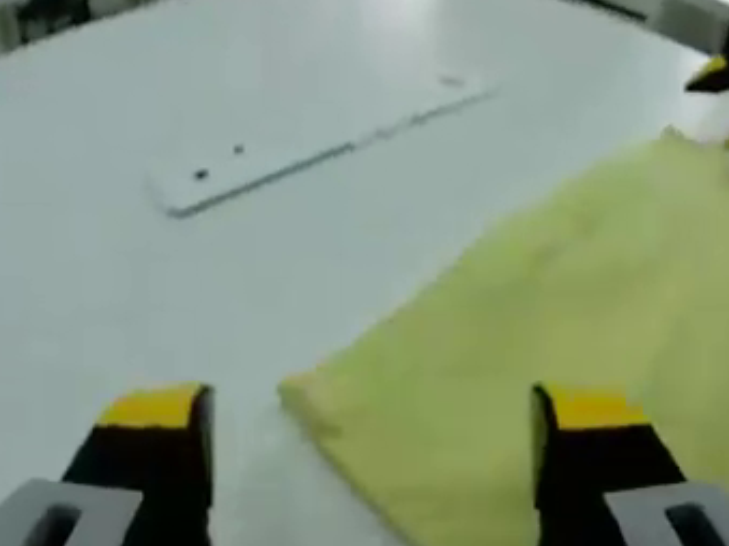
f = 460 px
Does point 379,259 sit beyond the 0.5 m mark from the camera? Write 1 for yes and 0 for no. 0
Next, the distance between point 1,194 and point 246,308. 0.229 m
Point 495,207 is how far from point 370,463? 0.161 m
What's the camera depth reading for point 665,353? 0.169 m
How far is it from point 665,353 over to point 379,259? 0.143 m
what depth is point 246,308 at 0.199 m
